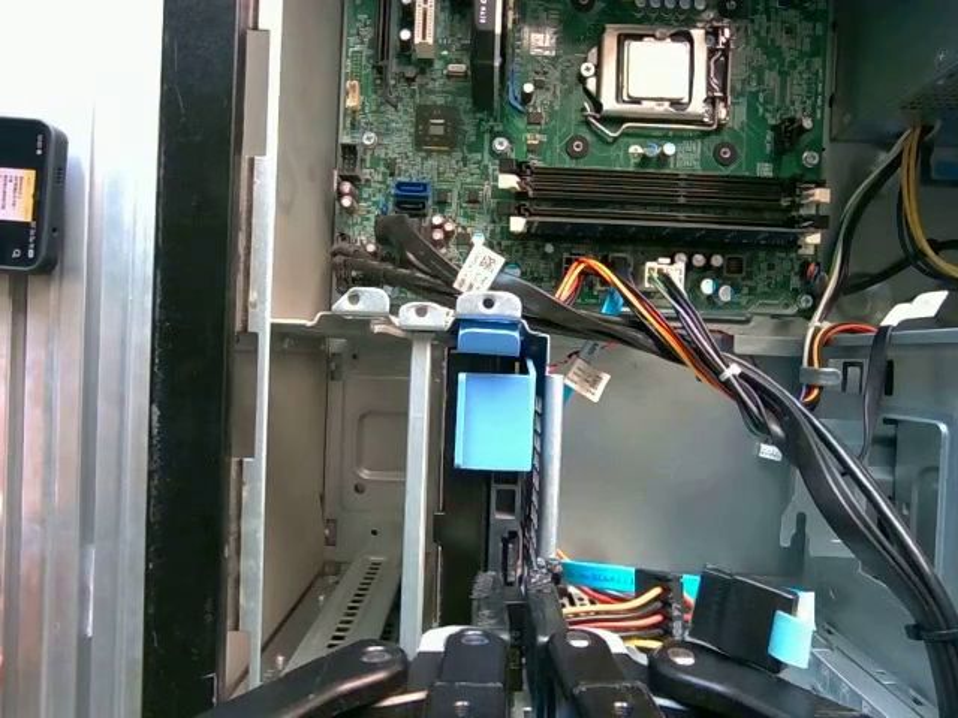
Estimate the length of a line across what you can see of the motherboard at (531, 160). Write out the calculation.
Physical size ≈ 24.1 cm
Edges: (340, 160), (822, 160)
Size in the image = 822 - 340 = 482 px
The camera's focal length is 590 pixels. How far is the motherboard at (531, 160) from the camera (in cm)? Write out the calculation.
Depth = focal length * physical size / size in the image = 590 * 24.1 / 482 = 29.5 cm
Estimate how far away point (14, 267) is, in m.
0.302
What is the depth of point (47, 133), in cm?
30.1
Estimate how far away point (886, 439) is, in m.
0.303
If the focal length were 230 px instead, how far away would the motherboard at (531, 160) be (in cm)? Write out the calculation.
Depth = focal length * physical size / size in the image = 230 * 24.1 / 482 = 11.5 cm
